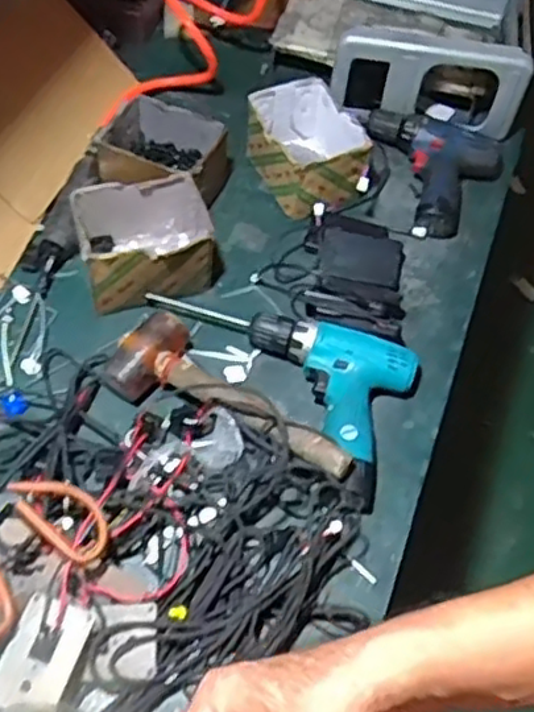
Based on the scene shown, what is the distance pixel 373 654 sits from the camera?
415 mm

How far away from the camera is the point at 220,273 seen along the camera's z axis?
0.952 metres

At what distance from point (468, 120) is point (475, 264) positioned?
0.273 metres

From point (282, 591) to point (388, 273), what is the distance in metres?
0.408

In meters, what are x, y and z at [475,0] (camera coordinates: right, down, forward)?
(0.335, -0.571, 1.246)

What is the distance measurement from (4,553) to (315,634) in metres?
0.289

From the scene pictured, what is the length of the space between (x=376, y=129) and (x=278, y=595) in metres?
0.645

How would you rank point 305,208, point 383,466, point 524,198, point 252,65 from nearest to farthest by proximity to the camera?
point 383,466
point 305,208
point 252,65
point 524,198

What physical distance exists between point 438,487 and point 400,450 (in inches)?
36.69

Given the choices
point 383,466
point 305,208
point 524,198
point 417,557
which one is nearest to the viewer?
point 383,466

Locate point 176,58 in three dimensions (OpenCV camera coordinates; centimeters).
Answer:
(-13.8, -45.1, 118.0)

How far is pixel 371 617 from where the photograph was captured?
73.1 cm

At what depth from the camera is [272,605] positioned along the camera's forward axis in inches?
28.85

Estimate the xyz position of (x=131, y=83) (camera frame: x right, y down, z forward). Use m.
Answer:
(-0.187, -0.375, 1.073)

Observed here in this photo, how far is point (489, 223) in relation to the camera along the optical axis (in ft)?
3.544

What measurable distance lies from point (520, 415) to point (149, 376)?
1.138 m

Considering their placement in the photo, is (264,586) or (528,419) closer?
(264,586)

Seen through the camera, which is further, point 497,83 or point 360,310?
point 497,83

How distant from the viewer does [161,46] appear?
1192mm

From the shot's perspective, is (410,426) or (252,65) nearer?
(410,426)

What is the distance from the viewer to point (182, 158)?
1.021m

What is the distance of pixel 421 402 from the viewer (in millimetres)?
876

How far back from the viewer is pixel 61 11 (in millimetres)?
1022
